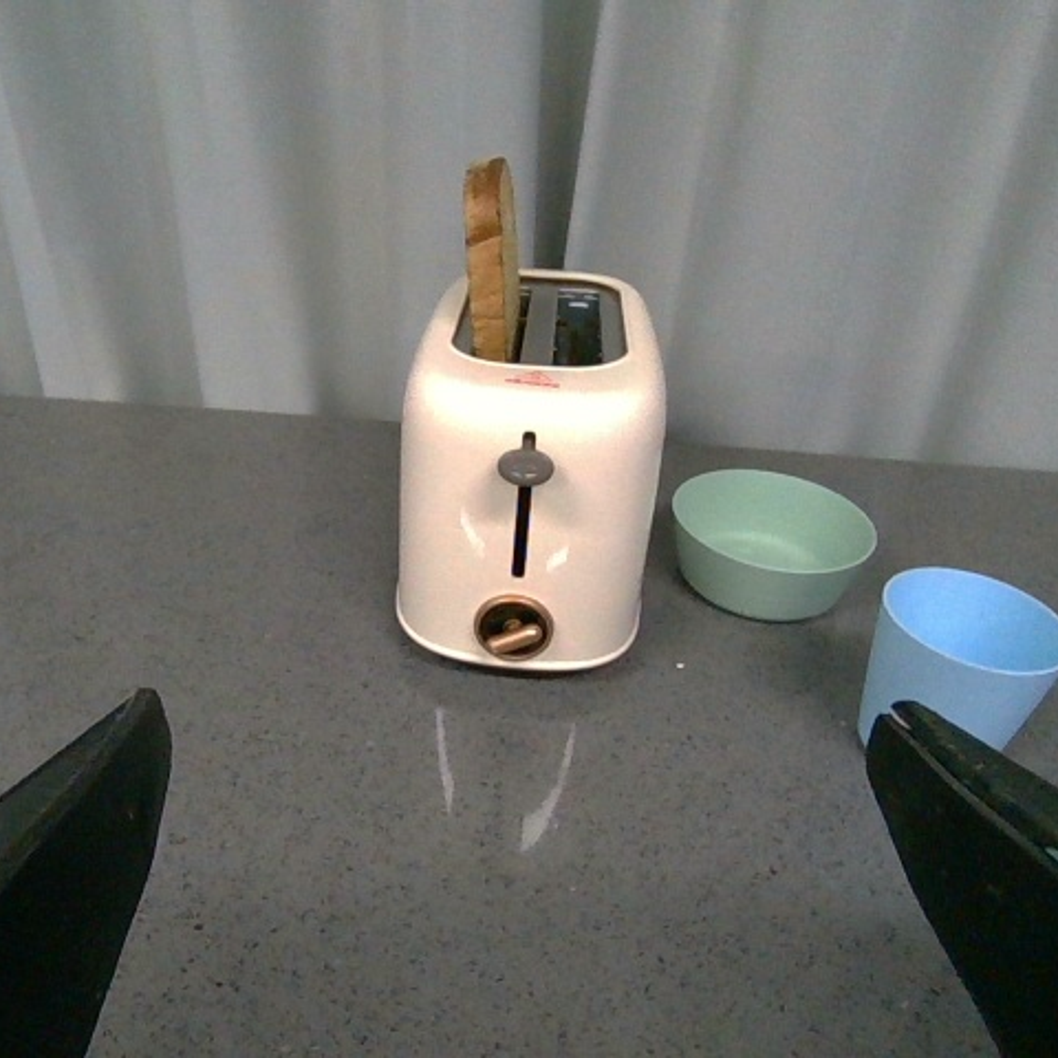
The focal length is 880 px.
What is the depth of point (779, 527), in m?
0.593
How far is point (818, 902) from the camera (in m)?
0.354
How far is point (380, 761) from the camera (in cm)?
42.2
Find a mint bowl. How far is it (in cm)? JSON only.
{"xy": [774, 545], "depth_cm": 59.1}
